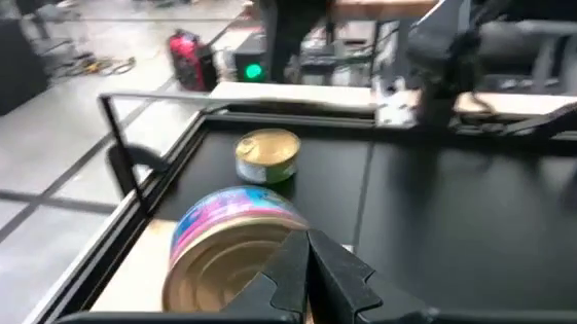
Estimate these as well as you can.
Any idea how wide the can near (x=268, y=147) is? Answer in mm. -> About 78 millimetres, judging by the image.
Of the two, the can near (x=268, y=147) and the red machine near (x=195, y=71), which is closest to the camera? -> The can is closer to the camera.
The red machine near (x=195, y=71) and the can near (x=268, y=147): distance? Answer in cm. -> roughly 235.8 centimetres
